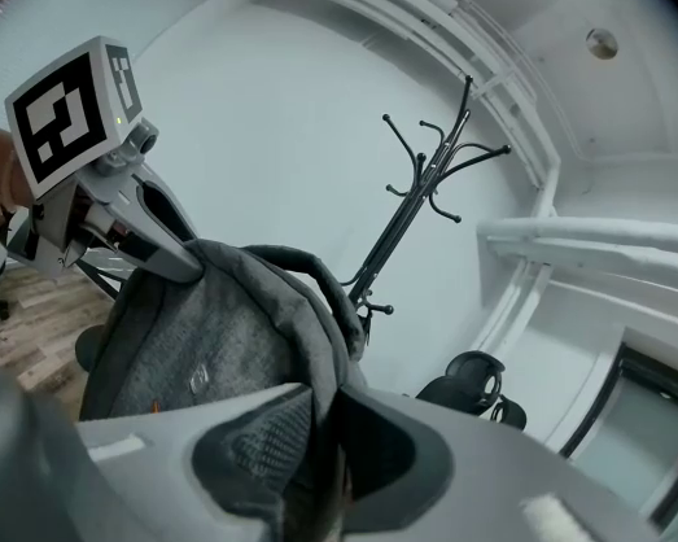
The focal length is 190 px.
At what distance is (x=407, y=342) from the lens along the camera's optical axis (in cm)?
147.2

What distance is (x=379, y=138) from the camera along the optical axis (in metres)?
1.195

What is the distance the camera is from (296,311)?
11.3 centimetres

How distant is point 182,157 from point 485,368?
6.472 feet

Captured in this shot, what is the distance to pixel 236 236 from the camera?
1.108m

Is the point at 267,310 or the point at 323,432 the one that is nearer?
the point at 323,432

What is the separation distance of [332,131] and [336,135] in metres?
0.036

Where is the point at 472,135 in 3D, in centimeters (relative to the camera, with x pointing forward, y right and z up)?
(134.7, 115.2, 118.3)

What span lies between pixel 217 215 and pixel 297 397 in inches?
50.73

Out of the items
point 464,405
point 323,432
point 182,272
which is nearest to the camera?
point 323,432

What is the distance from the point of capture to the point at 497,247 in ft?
4.794

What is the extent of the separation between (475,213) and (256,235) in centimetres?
169.4

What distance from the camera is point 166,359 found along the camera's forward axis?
10.9cm

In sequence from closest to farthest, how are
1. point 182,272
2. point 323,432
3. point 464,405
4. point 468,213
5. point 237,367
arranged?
point 323,432
point 237,367
point 182,272
point 464,405
point 468,213

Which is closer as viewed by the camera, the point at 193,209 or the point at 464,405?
the point at 464,405

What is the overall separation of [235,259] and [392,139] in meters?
1.480

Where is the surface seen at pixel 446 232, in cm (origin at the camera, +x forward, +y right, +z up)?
(140.7, 82.6, 30.2)

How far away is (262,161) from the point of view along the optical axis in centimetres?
107.3

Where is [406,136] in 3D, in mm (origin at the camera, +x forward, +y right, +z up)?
(1234, 484, 960)

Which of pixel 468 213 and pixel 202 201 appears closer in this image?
pixel 202 201

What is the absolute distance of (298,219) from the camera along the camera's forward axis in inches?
46.11

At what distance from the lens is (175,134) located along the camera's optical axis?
91.6cm

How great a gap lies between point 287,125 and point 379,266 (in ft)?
3.775
